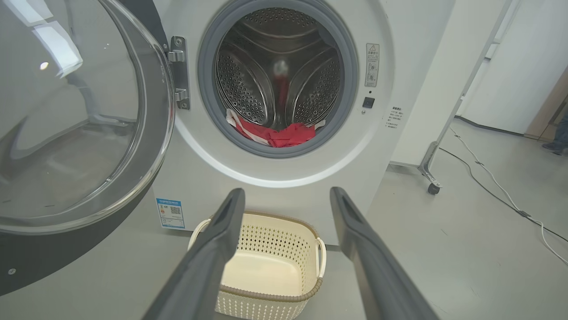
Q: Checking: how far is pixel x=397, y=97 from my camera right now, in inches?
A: about 17.8 inches
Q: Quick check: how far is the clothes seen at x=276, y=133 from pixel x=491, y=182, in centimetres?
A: about 153.9 centimetres
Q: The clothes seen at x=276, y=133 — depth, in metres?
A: about 0.573 metres
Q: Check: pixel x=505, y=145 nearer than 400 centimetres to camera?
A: yes
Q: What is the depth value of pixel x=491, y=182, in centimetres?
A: about 132.2 centimetres
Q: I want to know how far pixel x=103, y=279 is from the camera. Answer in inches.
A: about 19.2 inches
